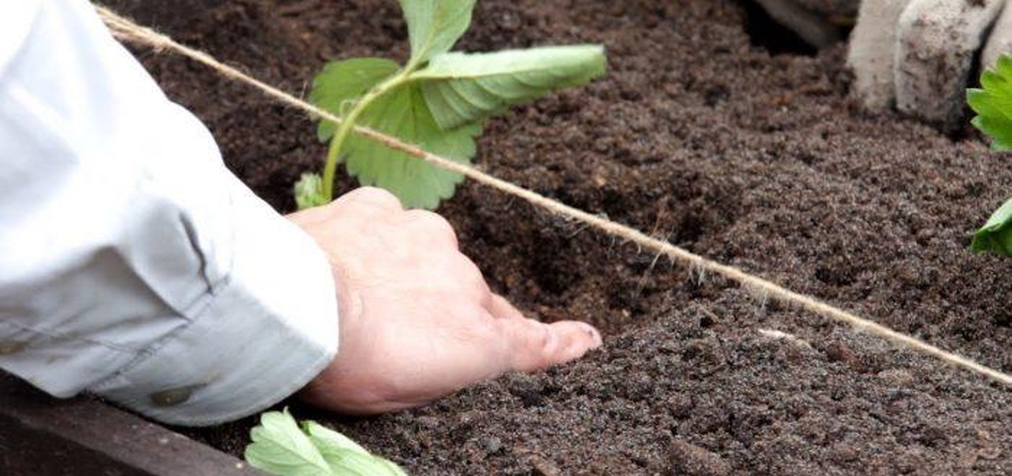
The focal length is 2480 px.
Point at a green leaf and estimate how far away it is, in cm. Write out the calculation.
Position in the image: (502, 78)
Opposite edges: (424, 94), (605, 60)
Span in pixels = sqrt((605 - 424)**2 + (94 - 60)**2) = 184 px
True span ~ 9.3 cm
Depth = focal length * true span / span in pixels = 2480 * 9.3 / 184 = 125.3 cm
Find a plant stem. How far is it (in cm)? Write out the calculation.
Position in the image: (350, 125)
Opposite edges: (324, 196), (404, 68)
Span in pixels = sqrt((404 - 324)**2 + (196 - 68)**2) = 151 px
True span ~ 7.6 cm
Depth = focal length * true span / span in pixels = 2480 * 7.6 / 151 = 124.8 cm
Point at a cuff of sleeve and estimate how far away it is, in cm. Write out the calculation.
Position in the image: (242, 330)
Opposite edges: (161, 420), (317, 246)
Span in pixels = sqrt((317 - 161)**2 + (420 - 246)**2) = 234 px
True span ~ 9.5 cm
Depth = focal length * true span / span in pixels = 2480 * 9.5 / 234 = 100.7 cm
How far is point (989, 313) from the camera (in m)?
1.104
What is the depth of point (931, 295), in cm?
112.3
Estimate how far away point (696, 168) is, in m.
1.254
